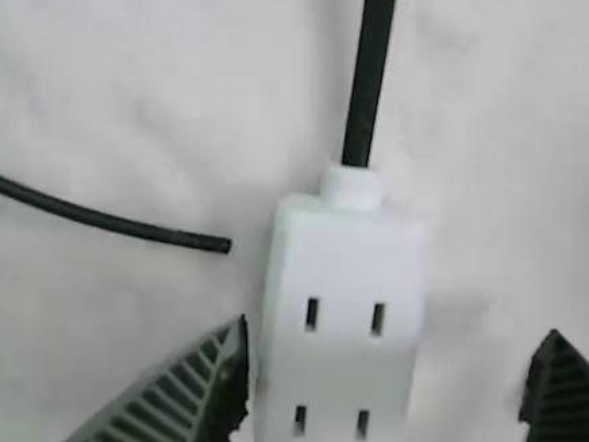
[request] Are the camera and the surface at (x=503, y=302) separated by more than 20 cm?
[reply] No
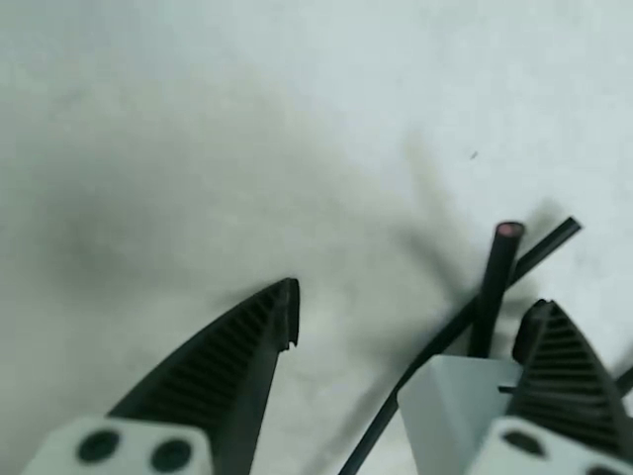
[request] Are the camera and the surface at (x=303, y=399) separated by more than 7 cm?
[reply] Yes
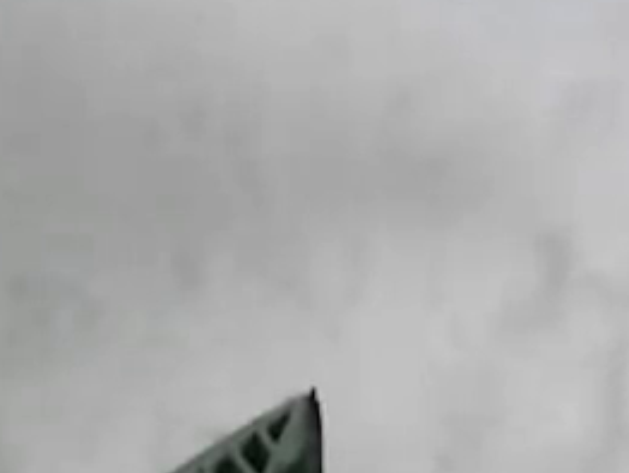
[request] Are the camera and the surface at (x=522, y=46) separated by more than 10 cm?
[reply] Yes
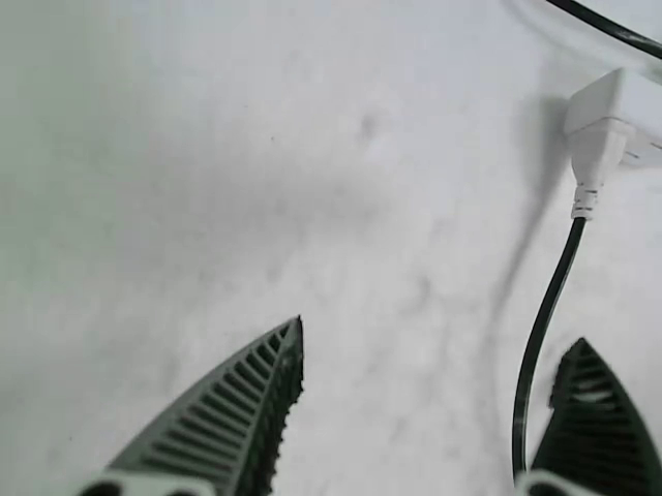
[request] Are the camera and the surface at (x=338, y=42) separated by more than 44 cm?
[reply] No
